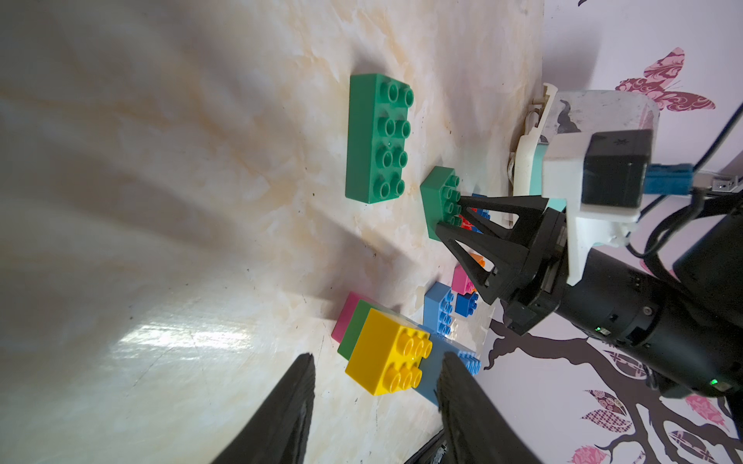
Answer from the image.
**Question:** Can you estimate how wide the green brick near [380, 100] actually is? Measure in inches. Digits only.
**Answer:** 1.3

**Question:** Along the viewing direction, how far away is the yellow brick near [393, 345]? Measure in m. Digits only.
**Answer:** 0.121

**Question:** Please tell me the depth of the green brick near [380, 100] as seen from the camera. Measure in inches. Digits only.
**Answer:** 5.3

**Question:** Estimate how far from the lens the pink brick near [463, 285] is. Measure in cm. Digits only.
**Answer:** 34.8

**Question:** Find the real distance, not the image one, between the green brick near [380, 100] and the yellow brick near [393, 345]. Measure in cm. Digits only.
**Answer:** 11.3

